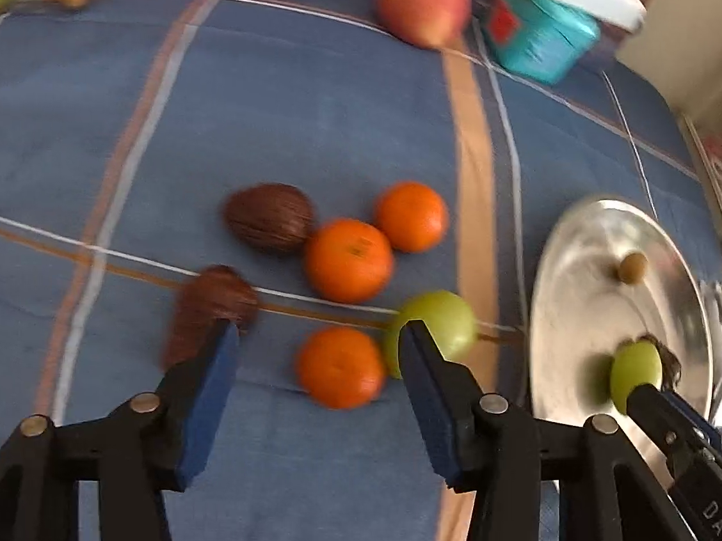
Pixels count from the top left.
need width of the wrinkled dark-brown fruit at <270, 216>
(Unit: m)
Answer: 0.042 m
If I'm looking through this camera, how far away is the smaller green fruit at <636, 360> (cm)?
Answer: 17.0 cm
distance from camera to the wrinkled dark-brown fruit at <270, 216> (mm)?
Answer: 172 mm
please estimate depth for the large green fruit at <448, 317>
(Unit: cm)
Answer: 16.0 cm
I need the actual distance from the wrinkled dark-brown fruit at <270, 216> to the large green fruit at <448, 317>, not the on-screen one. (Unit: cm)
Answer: 9.0 cm
